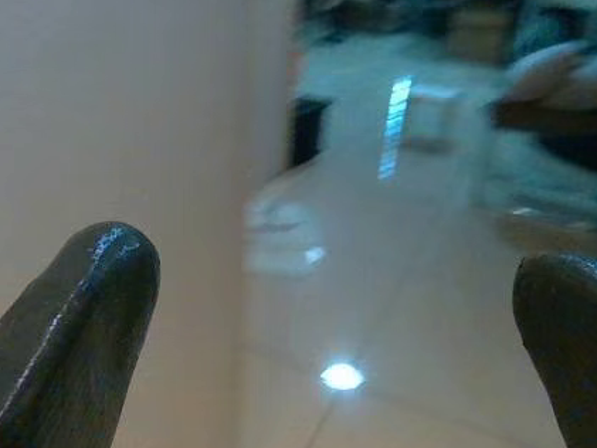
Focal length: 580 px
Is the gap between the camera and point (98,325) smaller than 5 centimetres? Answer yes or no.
no
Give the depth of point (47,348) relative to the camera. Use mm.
Looks like 65 millimetres.
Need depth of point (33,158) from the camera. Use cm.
The depth is 29.3 centimetres.
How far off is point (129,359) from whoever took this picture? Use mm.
Estimated at 90 millimetres.
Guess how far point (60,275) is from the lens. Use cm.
About 7.9 centimetres.
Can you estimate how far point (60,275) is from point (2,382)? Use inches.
Best guess: 0.8 inches.
